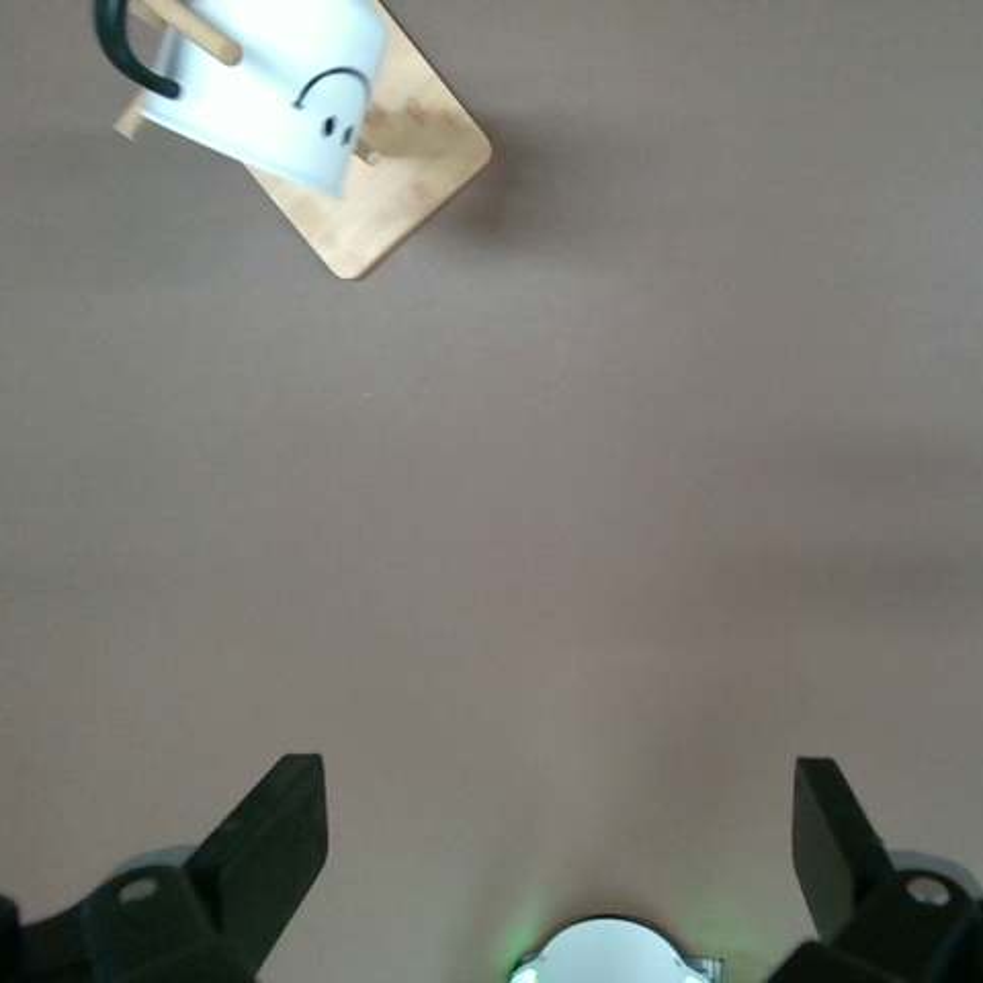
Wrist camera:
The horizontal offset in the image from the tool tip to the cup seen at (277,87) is 0.135 m left.
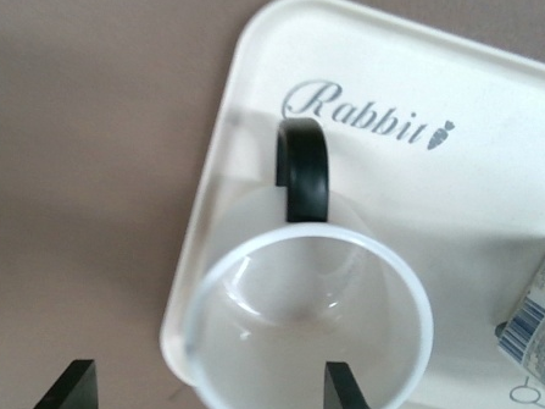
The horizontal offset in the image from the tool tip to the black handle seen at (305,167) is 0.035 m right.
